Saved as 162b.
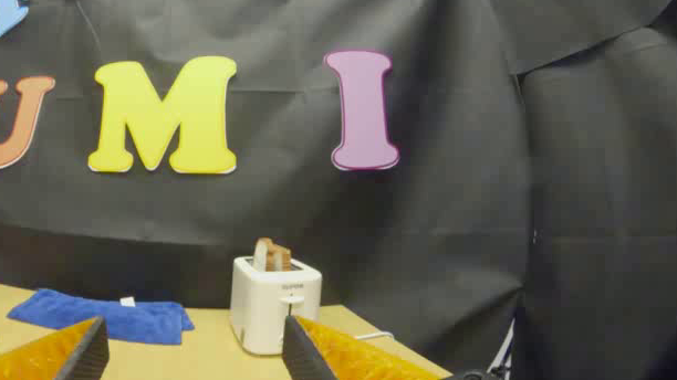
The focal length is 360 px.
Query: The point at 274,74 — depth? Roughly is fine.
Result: Roughly 81 cm.
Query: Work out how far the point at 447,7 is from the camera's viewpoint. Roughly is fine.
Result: Roughly 89 cm.
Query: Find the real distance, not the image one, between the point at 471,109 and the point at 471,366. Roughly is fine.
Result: Roughly 71 cm.
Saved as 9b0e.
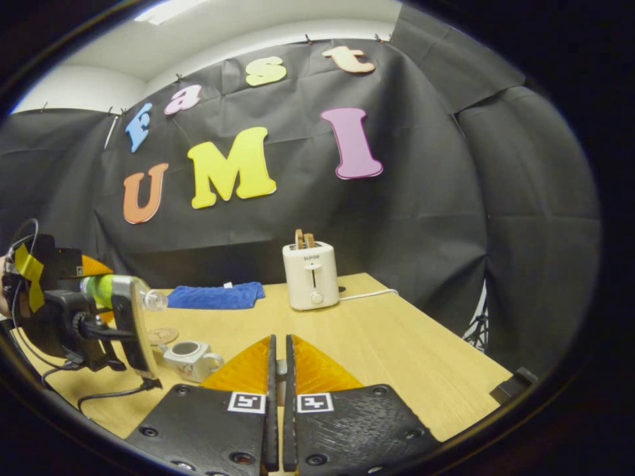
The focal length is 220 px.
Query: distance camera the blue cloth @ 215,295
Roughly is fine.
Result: Roughly 62 cm.
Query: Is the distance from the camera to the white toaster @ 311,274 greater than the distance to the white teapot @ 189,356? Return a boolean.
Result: True
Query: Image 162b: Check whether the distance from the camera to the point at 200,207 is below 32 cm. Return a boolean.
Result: False
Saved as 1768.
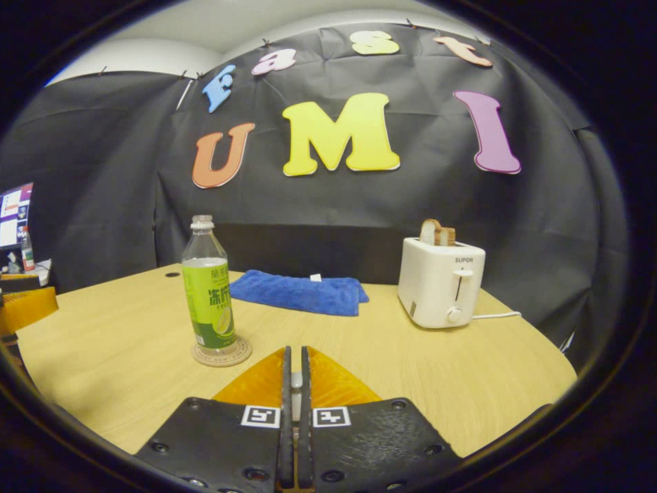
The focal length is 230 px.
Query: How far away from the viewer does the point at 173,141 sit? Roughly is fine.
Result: Roughly 92 cm.
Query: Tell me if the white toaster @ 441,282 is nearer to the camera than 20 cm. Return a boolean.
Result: False
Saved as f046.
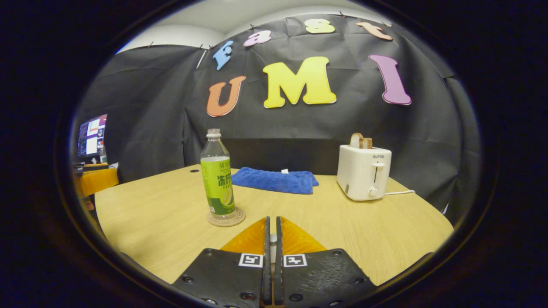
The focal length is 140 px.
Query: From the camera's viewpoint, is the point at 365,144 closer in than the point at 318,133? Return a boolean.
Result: True
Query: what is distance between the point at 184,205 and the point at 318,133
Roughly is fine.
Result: Roughly 59 cm.
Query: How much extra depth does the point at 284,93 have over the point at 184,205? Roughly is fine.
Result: Roughly 31 cm.
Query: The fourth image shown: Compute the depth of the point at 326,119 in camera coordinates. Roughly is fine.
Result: Roughly 56 cm.
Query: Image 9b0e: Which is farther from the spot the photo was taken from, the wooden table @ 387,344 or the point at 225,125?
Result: The point at 225,125.
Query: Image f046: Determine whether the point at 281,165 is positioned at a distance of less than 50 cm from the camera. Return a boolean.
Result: False
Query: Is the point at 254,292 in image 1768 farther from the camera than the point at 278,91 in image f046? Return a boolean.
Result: False
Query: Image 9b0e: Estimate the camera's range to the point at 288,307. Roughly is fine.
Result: Roughly 54 cm.
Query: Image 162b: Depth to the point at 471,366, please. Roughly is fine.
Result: Roughly 81 cm.
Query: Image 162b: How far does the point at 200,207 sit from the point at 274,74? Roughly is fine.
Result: Roughly 39 cm.
